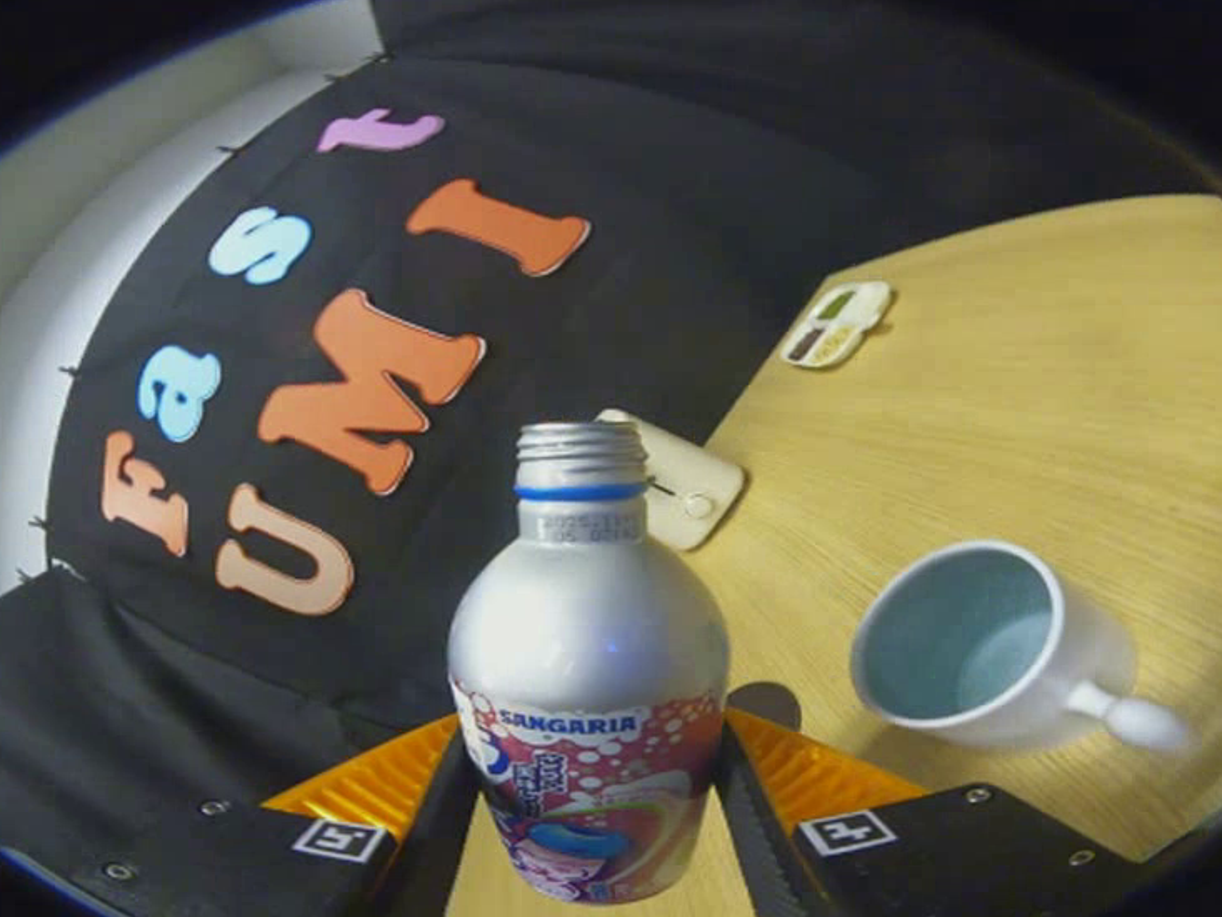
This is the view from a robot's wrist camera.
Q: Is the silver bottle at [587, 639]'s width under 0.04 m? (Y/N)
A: N
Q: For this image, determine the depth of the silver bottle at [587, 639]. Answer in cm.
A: 9.7 cm
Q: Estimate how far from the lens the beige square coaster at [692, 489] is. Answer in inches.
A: 17.8 in
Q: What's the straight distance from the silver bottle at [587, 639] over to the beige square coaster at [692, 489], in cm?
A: 37.4 cm
